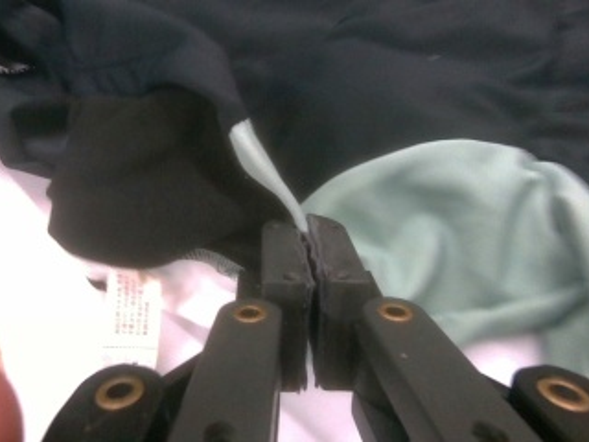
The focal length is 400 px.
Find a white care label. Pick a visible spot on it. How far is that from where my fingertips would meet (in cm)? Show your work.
Where the fingertips would meet: pixel (296, 244), depth ≈ 11.2 cm
White care label: pixel (126, 314), depth ≈ 15.9 cm
Ahead = object depth - fingertip depth = 15.9 - 11.2 = 4.7 cm
Right of the fingertips ≈ -6.4 cm
Down from the fingertips ≈ 3.1 cm
Distance = sqrt(ahead^2 + right^2 + down^2) = sqrt(4.7^2 + (-6.4)^2 + 3.1^2) = 8.5 cm
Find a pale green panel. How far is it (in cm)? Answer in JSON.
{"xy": [472, 216], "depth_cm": 16.3}
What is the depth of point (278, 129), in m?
0.191
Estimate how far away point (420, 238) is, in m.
0.164
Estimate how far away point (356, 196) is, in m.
0.170
